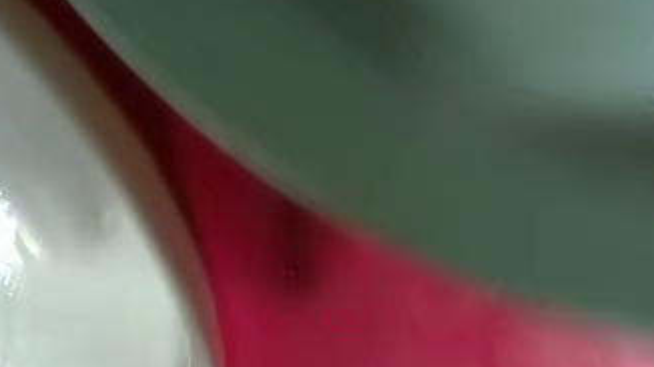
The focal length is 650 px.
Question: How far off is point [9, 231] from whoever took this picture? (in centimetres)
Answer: 12.2

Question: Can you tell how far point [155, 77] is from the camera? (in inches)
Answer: 4.1

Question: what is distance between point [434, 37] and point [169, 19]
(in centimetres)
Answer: 4.0

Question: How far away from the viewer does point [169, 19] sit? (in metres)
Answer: 0.098

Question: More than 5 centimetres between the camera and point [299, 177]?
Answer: yes

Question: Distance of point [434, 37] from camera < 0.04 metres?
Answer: no

